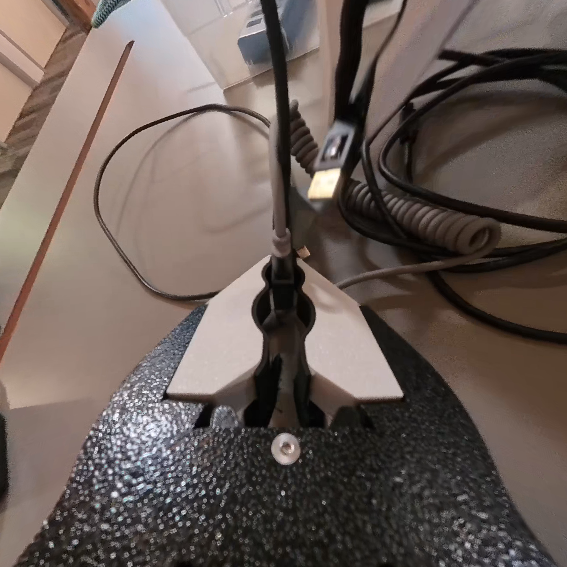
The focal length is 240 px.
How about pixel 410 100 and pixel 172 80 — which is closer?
pixel 410 100

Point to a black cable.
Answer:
(280, 122)

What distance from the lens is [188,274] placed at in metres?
0.19

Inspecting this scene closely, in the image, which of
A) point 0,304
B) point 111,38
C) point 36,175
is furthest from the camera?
point 111,38

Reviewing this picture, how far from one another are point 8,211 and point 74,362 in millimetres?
323

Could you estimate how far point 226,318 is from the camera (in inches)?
3.48

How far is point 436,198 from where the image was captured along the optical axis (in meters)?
0.12

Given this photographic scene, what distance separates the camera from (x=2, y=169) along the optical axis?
8.236ft

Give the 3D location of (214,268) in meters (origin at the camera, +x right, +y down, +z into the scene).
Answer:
(-0.054, -0.012, 0.186)

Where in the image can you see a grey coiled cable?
(429, 214)

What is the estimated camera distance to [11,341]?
9.80 inches

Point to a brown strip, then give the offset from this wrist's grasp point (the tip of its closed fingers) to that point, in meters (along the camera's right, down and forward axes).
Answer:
(76, 172), offset (-0.276, -0.134, 0.166)

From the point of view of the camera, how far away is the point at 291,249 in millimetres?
104

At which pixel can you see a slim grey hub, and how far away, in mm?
[302, 211], 173 mm

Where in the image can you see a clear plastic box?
[264, 46]

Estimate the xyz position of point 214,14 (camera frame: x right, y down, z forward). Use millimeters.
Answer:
(-57, -221, 196)

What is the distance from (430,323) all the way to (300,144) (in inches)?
5.10

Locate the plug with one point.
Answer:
[330, 172]

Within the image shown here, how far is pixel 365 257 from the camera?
147 mm

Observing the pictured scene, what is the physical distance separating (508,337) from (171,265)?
0.734 ft

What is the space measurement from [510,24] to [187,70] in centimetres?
31.8

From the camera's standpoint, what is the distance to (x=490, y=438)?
0.10m

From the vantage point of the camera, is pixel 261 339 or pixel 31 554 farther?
pixel 261 339
